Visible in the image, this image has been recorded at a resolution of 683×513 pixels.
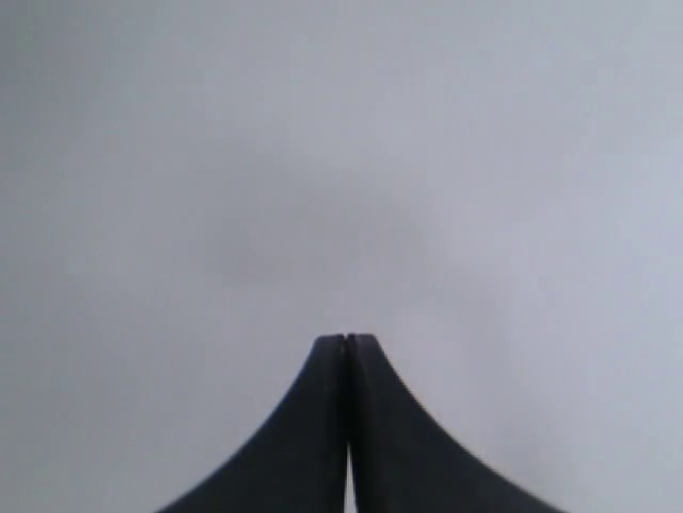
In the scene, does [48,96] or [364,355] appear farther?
[48,96]

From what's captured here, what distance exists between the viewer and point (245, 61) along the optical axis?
0.353m

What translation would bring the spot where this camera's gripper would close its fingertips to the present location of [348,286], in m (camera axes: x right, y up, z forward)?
(0.004, -0.004, 0.220)

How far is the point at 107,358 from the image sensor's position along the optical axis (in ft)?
1.112

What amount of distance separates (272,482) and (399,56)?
12.93 inches

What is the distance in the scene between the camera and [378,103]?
1.149ft

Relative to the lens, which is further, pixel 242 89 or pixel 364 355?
pixel 242 89

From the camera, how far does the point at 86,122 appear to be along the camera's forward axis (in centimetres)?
35.1

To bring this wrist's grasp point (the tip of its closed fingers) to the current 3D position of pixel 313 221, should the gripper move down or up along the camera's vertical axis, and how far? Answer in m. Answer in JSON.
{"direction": "up", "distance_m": 0.039}

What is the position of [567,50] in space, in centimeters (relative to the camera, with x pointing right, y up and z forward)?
(15.1, 12.1, 35.3)

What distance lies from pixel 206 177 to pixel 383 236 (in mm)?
123

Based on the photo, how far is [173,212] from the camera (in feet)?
1.132

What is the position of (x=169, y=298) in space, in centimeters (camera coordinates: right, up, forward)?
(-11.0, -4.3, 34.1)

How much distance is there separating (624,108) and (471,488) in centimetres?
35.2

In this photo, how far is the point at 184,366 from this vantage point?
33.7 cm

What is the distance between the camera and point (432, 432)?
0.255ft

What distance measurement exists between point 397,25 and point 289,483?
34.1 cm

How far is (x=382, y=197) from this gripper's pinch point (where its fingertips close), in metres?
0.233

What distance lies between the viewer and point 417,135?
34.8cm

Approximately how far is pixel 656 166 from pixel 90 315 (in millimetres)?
380

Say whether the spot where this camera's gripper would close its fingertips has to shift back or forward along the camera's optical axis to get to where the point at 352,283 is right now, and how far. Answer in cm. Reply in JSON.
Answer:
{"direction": "forward", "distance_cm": 22.0}

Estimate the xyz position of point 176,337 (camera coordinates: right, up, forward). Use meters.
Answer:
(-0.105, -0.067, 0.339)

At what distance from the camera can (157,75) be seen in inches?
13.89

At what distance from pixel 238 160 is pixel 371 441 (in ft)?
0.954

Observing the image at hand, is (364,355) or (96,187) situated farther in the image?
(96,187)
